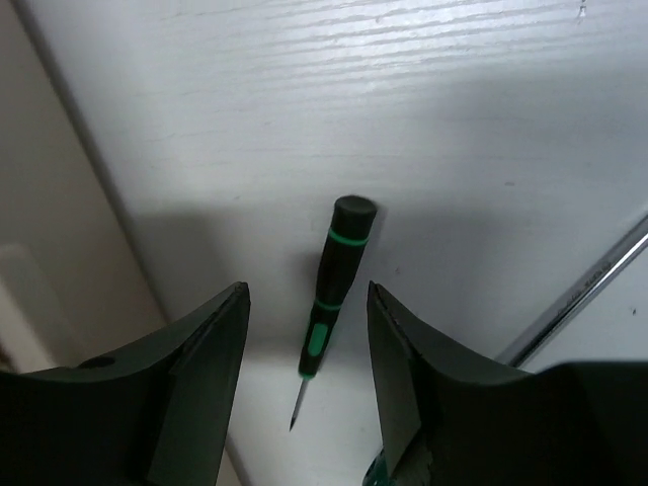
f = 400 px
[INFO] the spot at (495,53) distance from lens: 130 mm.
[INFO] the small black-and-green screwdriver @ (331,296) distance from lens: 171 mm.
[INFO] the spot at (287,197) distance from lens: 174 mm.
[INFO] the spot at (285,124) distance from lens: 162 mm.
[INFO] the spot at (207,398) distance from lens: 99 mm.
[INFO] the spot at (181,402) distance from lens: 82 mm.
